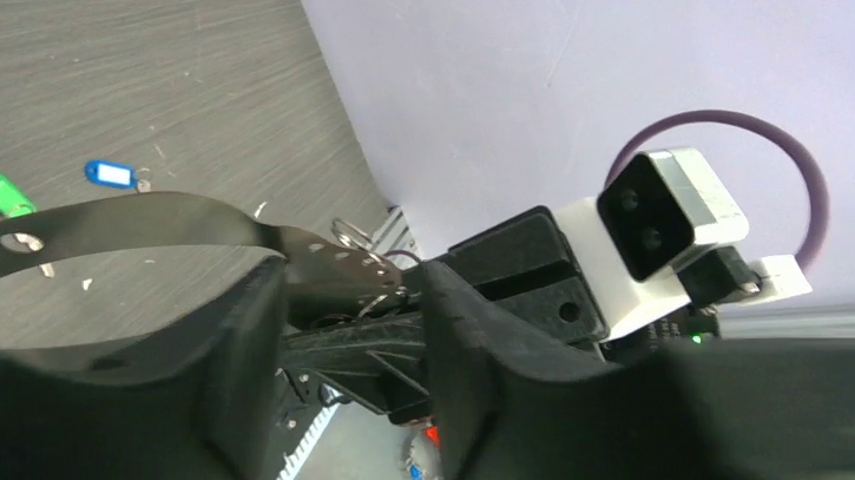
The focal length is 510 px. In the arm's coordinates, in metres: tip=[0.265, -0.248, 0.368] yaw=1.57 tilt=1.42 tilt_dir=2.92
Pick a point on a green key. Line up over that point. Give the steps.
Green key: at (4, 196)
Going straight down, the gripper lands at: (321, 267)
Gap right in the image: about 0.017 m, ignoring height (the point only appears left of the landing spot because of the viewpoint)
Gap up in the image: about 0.121 m
Image right, in the arm's axes = (cos(yaw), sin(yaw)) = (cos(1.57), sin(1.57)) = (0.001, 1.000)
Image up, in the arm's axes = (-sin(yaw), cos(yaw)) = (-1.000, 0.001)
Move = gap right * image right + gap up * image up = 0.017 * (0.001, 1.000) + 0.121 * (-1.000, 0.001) = (-0.121, 0.017) m
Goal = tip + move = (0.265, -0.248) + (-0.121, 0.017) = (0.144, -0.231) m
Length of the move = sqrt((-0.121)^2 + 0.017^2) = 0.122 m
Lined up before the move (within 0.02 m)? 0.122 >= 0.02, so no
